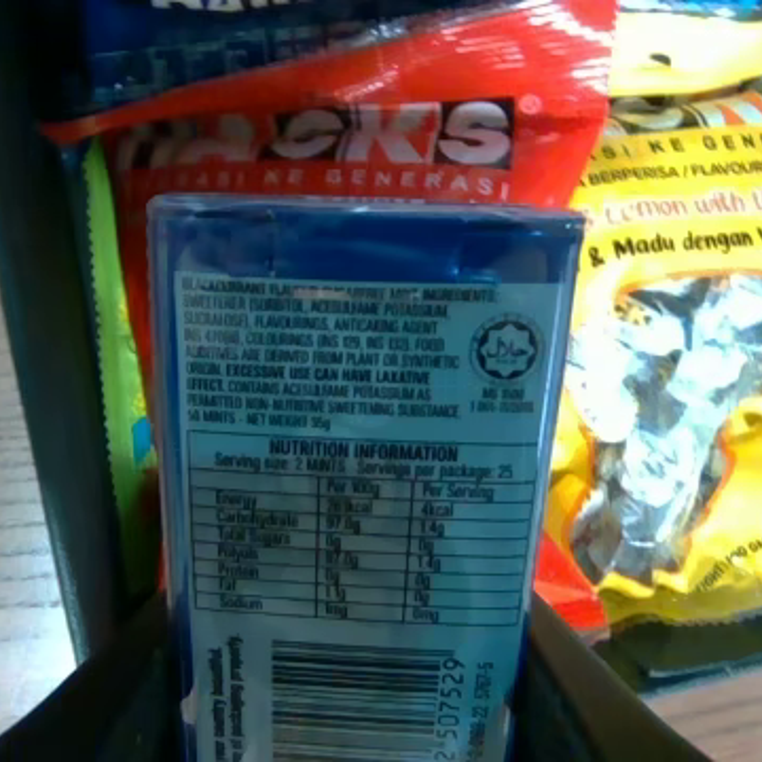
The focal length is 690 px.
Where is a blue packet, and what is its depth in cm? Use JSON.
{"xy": [363, 318], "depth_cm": 6.0}
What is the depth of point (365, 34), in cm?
13.0
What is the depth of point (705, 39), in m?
0.150
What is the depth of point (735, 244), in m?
0.147
